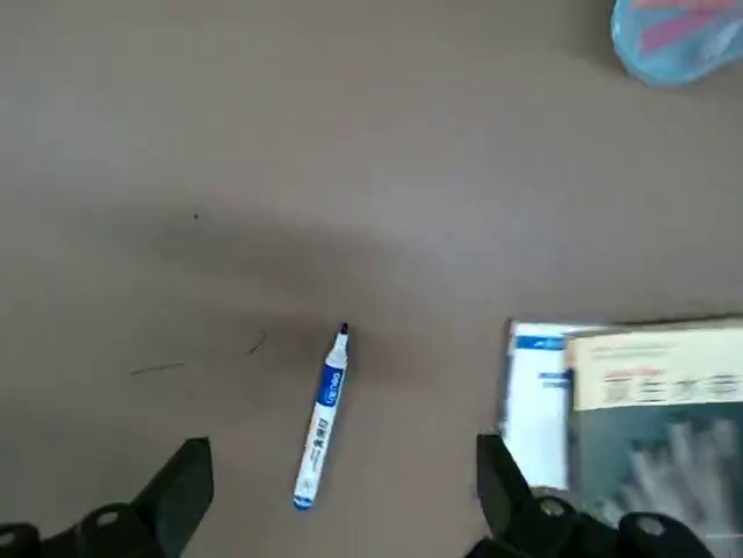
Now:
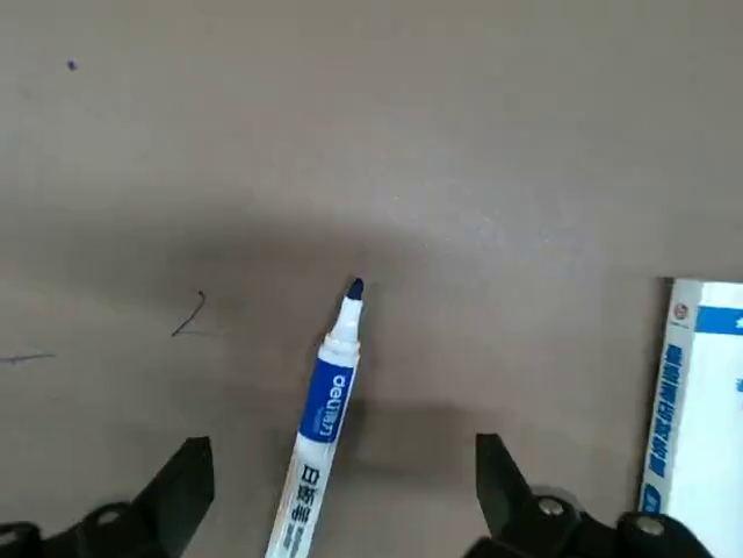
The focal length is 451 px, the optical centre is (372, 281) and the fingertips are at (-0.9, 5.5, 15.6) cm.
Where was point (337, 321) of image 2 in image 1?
[334, 346]
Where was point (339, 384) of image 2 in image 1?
[336, 377]
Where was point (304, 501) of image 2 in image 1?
[320, 436]
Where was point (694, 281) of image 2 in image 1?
[516, 322]
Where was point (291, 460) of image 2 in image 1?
[313, 416]
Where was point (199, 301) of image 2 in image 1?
[261, 336]
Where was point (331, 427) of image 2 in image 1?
[333, 399]
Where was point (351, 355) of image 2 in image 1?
[342, 362]
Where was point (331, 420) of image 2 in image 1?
[333, 395]
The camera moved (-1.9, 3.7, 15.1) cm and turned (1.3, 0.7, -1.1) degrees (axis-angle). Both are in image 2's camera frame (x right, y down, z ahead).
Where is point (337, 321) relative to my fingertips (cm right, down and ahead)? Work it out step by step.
In image 1: (334, 346)
Lens distortion: small
Corrected for the turn = (334, 346) rotated by (-1.3, -0.7, 1.1) degrees = (327, 356)
Disparity in y = 356 - 321 = 35 px
Pixels from centre = 356 - 281 = 75 px
Depth = (focal length * move down - pixels from centre * move ahead) / disparity = (451 * 3.7 - 75 * 15.1) / 35 = (1668.7 - 1132.5) / 35 = 536.2 / 35 = 15.3 cm
Right of the camera = (x - centre x) * depth / focal length = (337 - 372) * 15.3 / 451 = -1.2 cm
Down from the camera = (y - centre y) * depth / focal length = (321 - 281) * 15.3 / 451 = 1.4 cm
Offset = (right, down, depth) - fingertips = (-1.2, 1.4, 15.3) - (-0.9, 5.5, 15.6) = (-0.3, -4.1, -0.3) cm
Between the fingers? no
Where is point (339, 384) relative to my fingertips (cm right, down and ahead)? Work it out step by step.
In image 1: (336, 377)
Lens distortion: small, but the point shifts too little to triangulate reliably
Estimated depth ~ 15.5 cm
Right of the camera = (x - centre x) * depth / focal length = (339 - 372) * 15.5 / 451 = -1.1 cm
Down from the camera = (y - centre y) * depth / focal length = (384 - 281) * 15.5 / 451 = 3.5 cm
Offset = (right, down, depth) - fingertips = (-1.1, 3.5, 15.5) - (-0.9, 5.5, 15.6) = (-0.2, -2.0, -0.1) cm
Between the fingers? no
